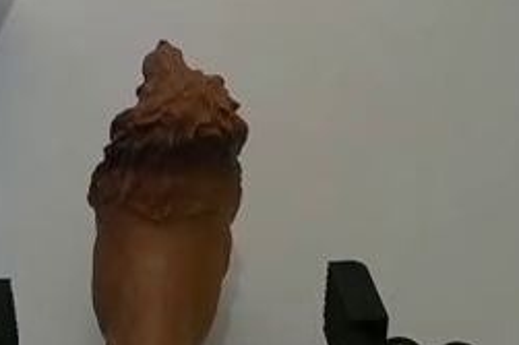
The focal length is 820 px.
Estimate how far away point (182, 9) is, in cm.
29.4
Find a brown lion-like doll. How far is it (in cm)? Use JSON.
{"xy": [166, 182], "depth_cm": 16.9}
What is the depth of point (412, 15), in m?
0.305
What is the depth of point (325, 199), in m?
0.247
